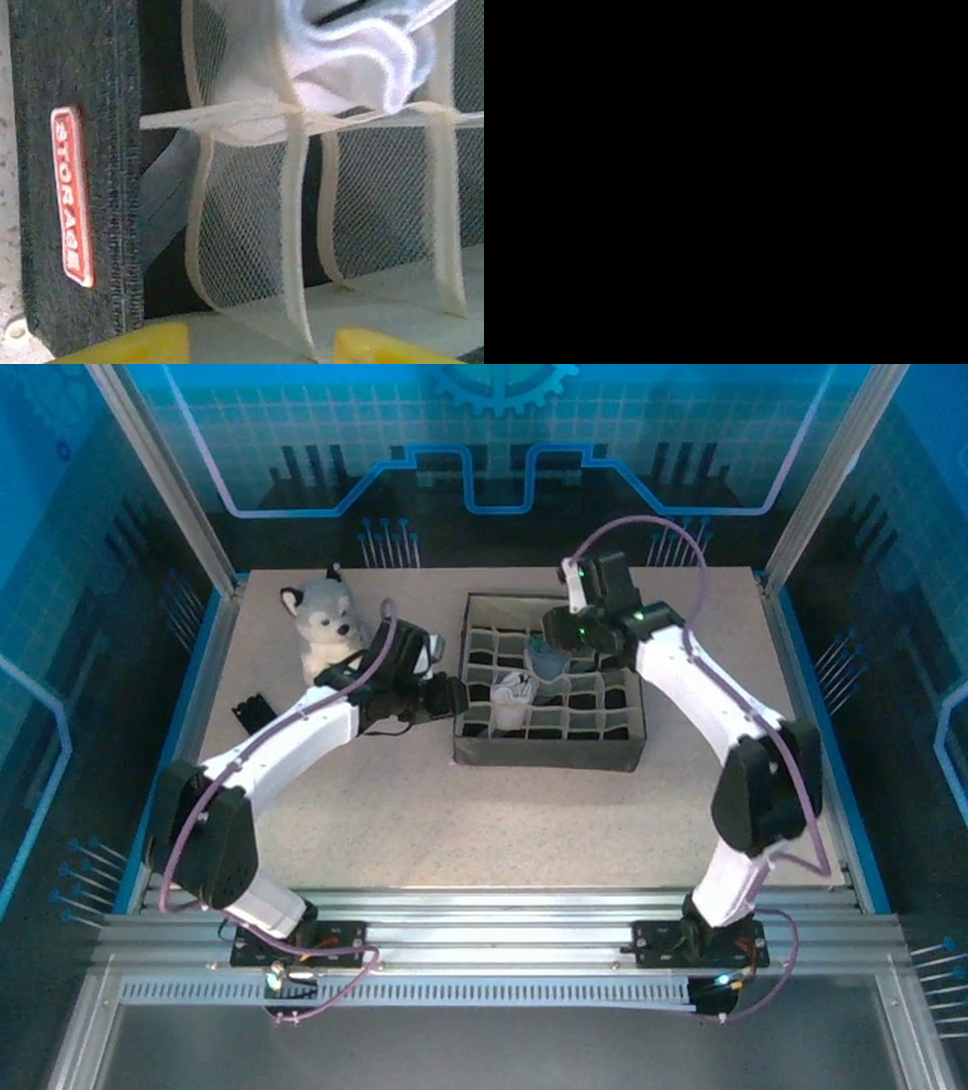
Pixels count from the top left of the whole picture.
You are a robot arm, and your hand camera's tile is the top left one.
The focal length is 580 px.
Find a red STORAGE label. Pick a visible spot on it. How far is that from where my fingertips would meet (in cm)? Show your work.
Where the fingertips would meet: at (260, 357), depth ≈ 9.3 cm
Red STORAGE label: at (70, 194), depth ≈ 14.8 cm
Ahead = object depth - fingertip depth = 14.8 - 9.3 = 5.5 cm
Right of the fingertips ≈ -4.8 cm
Down from the fingertips ≈ -2.2 cm
Total distance = √(ahead² + right² + down²) = √(5.5² + (-4.8)² + (-2.2)²) = 7.6 cm
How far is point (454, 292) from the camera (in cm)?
20.7
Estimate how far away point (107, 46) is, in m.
0.124
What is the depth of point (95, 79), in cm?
13.0
